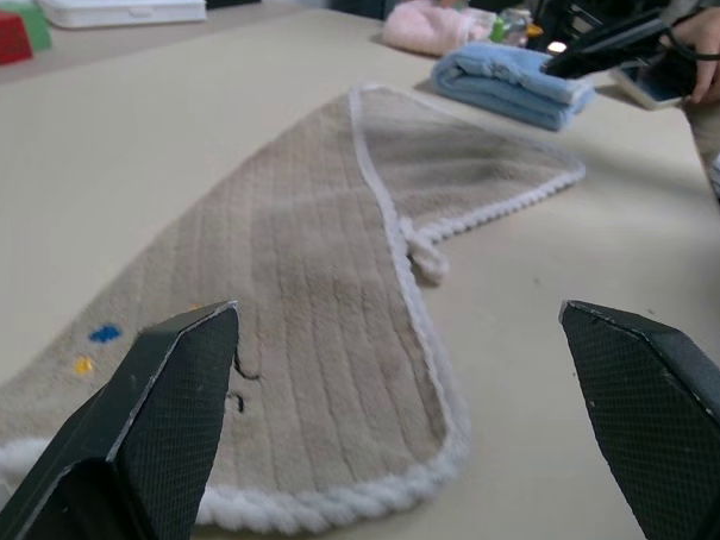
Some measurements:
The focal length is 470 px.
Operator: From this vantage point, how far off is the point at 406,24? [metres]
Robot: 0.657 m.
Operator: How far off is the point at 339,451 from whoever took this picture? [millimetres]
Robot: 156 mm.
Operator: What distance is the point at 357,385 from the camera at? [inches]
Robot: 7.0 in.
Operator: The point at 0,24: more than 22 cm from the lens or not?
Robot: Yes.
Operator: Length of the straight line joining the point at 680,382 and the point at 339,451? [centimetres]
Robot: 11.3 cm.
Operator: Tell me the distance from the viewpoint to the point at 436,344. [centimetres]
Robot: 19.9 cm.
